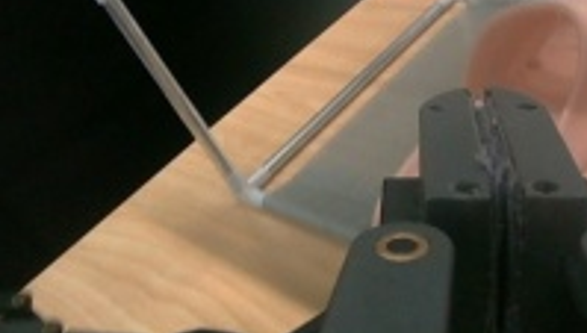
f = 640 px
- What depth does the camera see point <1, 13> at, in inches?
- Point <1, 13> sits about 46.2 in away.
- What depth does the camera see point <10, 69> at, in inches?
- Point <10, 69> sits about 47.5 in away.
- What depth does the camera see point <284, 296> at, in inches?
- Point <284, 296> sits about 15.0 in away.
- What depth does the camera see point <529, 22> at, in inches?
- Point <529, 22> sits about 13.3 in away.
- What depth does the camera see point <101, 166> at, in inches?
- Point <101, 166> sits about 52.8 in away.
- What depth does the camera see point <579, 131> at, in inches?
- Point <579, 131> sits about 12.3 in away.
